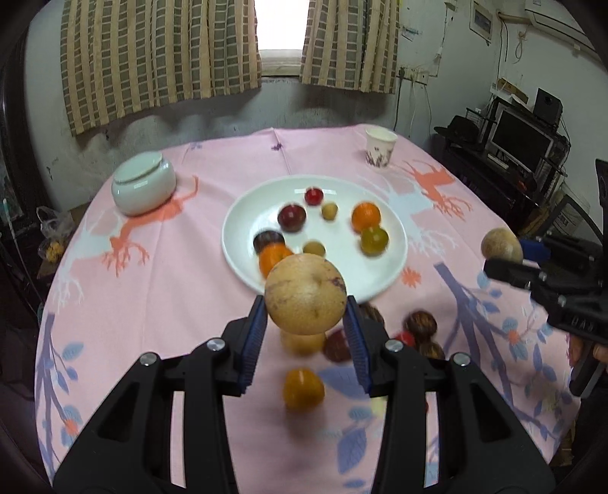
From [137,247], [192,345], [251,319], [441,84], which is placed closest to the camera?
[251,319]

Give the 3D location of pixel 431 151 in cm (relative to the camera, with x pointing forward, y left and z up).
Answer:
(131.0, -85.7, 60.1)

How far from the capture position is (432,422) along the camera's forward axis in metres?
0.162

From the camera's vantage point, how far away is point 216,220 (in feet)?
1.170

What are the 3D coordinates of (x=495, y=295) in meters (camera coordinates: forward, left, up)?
(0.270, -0.305, -0.087)

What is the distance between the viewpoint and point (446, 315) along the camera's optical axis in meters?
0.256

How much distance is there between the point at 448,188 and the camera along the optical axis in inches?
17.85

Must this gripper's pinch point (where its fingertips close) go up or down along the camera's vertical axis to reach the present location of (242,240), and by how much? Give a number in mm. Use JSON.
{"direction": "up", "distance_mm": 36}

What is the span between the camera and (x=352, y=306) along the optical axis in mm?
106

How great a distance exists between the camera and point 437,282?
293mm

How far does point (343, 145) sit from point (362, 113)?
2.236 ft

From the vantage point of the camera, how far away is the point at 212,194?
15.85 inches

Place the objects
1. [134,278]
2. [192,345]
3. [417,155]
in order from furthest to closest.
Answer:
1. [417,155]
2. [134,278]
3. [192,345]

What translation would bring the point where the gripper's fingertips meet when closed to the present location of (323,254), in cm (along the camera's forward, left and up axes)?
(16.1, -2.5, 1.8)

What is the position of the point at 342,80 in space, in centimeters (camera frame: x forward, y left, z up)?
(79.0, -16.2, 66.5)

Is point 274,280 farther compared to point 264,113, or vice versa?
point 264,113

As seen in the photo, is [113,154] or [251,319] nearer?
[251,319]

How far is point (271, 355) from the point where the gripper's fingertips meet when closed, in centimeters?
12.9

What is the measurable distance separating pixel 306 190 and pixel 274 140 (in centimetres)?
27.1

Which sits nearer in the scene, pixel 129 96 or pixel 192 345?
pixel 192 345

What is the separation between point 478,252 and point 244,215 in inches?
15.93

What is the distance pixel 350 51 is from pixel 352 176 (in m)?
0.669

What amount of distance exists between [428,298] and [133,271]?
0.415m

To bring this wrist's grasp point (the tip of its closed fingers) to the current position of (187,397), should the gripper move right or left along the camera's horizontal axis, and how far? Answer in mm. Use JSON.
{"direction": "left", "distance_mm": 33}

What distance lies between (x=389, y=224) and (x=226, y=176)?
0.322 meters

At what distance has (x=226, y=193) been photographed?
40.2cm

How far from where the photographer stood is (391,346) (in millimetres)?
75
